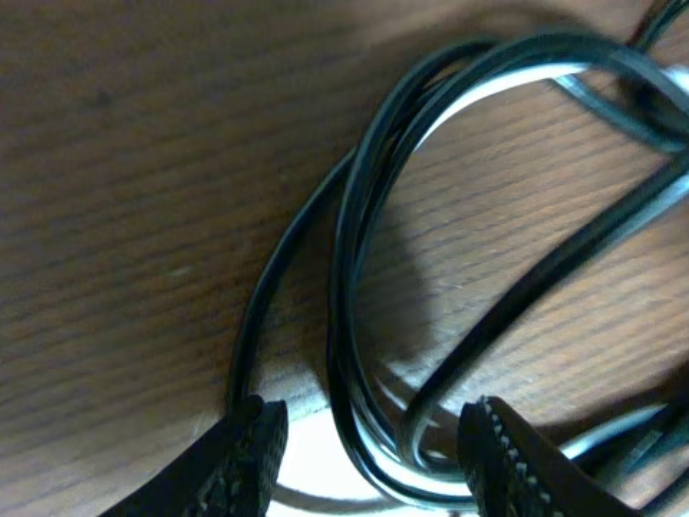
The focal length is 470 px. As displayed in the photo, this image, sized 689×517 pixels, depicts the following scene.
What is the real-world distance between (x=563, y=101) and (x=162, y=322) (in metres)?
0.104

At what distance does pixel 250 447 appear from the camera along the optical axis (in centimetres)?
8.5

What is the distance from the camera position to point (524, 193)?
0.110 m

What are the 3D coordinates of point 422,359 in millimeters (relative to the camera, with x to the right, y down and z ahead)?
(19, 24, 112)

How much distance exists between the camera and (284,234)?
0.330 feet

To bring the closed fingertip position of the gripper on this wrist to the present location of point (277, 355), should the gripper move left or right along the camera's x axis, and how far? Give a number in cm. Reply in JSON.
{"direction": "left", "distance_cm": 2.0}

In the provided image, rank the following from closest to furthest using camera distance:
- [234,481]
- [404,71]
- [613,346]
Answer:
[234,481] < [404,71] < [613,346]

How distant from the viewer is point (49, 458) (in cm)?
9.9

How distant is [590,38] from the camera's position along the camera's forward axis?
0.102 metres

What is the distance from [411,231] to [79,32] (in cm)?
7.5

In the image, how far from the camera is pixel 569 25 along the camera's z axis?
0.106 metres

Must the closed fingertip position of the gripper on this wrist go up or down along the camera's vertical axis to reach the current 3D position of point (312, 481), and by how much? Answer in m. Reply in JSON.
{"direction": "down", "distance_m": 0.019}

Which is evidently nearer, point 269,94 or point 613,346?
point 269,94

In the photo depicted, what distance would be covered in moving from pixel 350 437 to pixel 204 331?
0.041 m

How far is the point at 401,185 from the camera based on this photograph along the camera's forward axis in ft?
0.341

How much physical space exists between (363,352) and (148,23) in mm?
80

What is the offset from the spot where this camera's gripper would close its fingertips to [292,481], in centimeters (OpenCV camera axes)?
(-1.7, 1.9, 1.5)

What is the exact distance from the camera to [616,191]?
115mm

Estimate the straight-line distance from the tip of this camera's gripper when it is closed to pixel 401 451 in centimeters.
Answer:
2.2

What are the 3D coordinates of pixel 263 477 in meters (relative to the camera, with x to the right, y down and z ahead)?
(-0.016, 0.043, 0.092)

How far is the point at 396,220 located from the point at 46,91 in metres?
0.072

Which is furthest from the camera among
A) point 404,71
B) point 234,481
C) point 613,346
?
point 613,346

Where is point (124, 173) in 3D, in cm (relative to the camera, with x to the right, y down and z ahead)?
(-4.3, -1.7, 9.4)

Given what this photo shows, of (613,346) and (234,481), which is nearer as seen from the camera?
(234,481)

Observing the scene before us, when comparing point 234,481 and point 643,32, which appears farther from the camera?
point 643,32

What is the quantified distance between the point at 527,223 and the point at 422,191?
0.028m

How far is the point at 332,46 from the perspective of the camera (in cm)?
9.7
